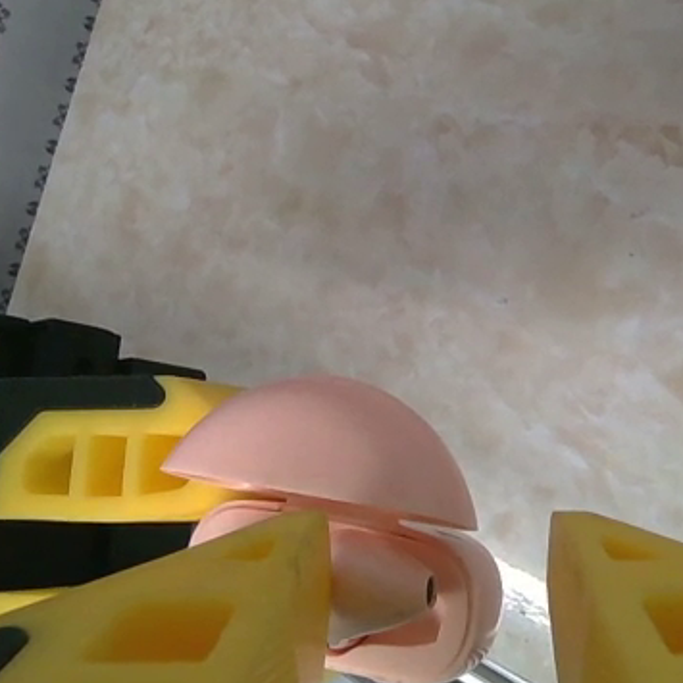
Query: Operator question: is the lid at (322, 447) to the gripper's left in this view? Return a boolean.
Result: true
Query: From the wrist camera view, how far is the earbud at (383, 585) from the fingertips?
Result: approximately 12 mm
Query: What depth does the camera see the lid at (322, 447) at?
Result: approximately 100 mm
Query: What vertical correction in the tool frame aligns the tool tip with the lid at (322, 447)?
Result: up: 7 mm
